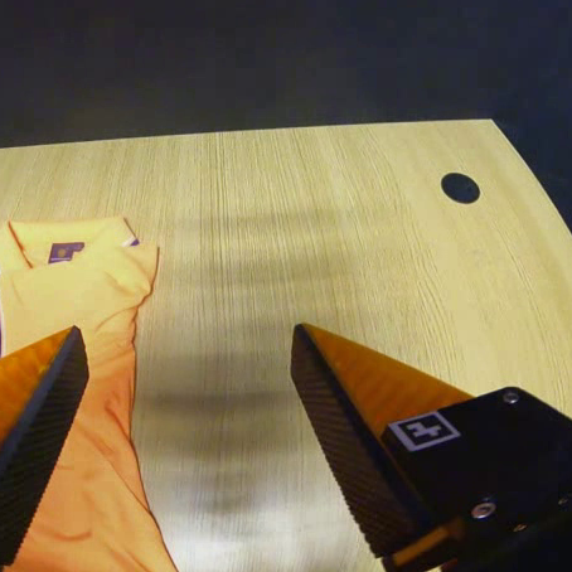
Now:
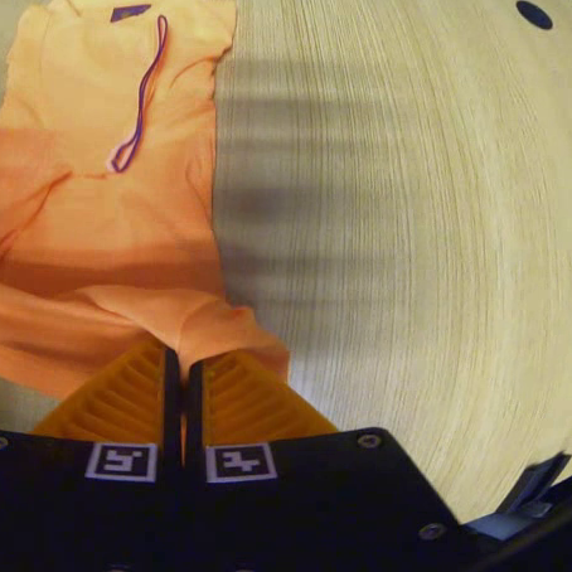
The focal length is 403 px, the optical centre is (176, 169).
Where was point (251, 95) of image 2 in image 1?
[166, 342]
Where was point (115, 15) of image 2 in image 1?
[53, 252]
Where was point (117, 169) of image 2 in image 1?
hidden
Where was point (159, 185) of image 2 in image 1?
[86, 420]
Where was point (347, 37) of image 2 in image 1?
[258, 269]
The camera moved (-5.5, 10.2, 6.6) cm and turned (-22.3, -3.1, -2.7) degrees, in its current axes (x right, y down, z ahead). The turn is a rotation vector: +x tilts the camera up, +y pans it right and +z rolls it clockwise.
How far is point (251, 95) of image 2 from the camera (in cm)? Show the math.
Match in image 1: (166, 342)
Lens distortion: too large to triangulate
Estimated depth ≈ 31.5 cm
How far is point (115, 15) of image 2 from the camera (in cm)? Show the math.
Match in image 1: (53, 252)
Lens distortion: too large to triangulate
Estimated depth ≈ 38.4 cm
